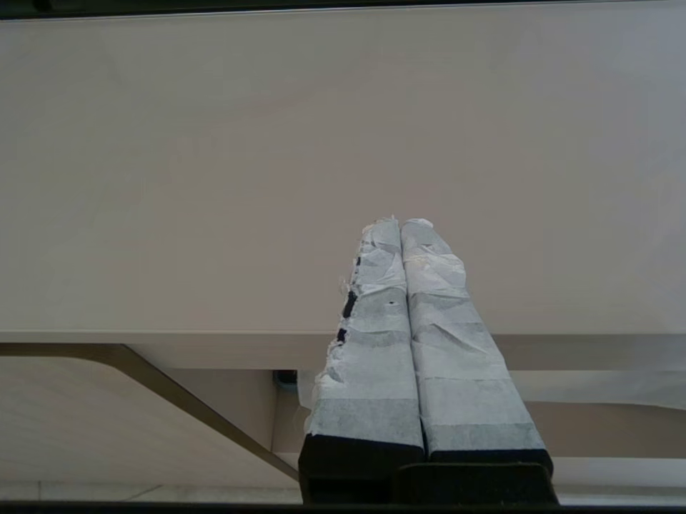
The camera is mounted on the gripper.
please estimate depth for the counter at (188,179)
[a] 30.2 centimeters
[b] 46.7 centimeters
a
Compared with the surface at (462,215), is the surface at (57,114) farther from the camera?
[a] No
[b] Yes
b
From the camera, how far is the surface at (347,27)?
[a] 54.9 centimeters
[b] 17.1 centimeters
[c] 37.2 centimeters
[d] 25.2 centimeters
c
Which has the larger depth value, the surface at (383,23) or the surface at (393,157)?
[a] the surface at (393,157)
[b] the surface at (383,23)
b
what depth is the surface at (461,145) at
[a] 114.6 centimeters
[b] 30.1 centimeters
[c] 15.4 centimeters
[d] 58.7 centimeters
b
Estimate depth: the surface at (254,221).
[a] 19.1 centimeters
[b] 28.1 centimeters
b
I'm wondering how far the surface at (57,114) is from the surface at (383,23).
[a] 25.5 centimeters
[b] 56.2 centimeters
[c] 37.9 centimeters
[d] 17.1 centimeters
a
